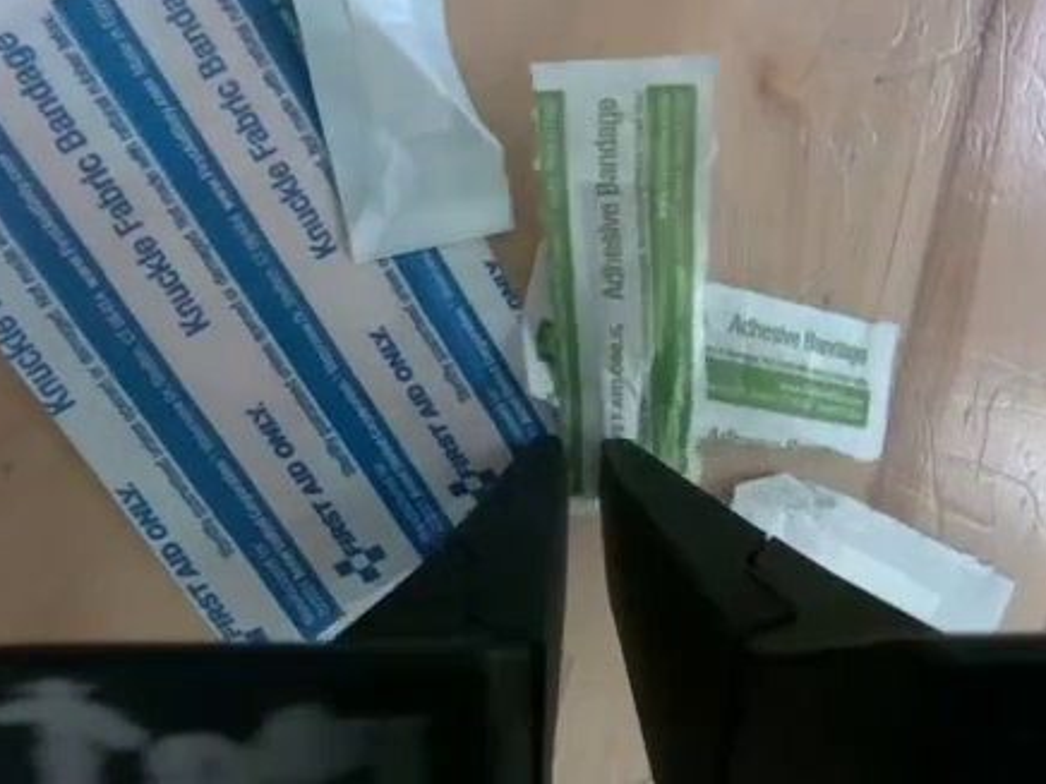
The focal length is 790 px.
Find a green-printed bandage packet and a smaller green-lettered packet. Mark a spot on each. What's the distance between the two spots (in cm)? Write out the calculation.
Green-printed bandage packet: at (617, 269), depth: about 10.5 cm
Smaller green-lettered packet: at (795, 370), depth: about 11.5 cm
Offset in the image plane: about 3.1 cm
Depth offset = 11.5 - 10.5 = 1.0 cm
Straight-line distance = sqrt(offset in the image plane^2 + depth offset^2) = sqrt(3.1^2 + 1.0^2) = 3.3 cm
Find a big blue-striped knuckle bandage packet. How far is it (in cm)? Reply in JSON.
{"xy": [171, 281], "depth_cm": 9.0}
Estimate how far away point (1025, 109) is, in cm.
12.5
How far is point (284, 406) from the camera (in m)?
0.094
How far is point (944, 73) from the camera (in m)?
0.120
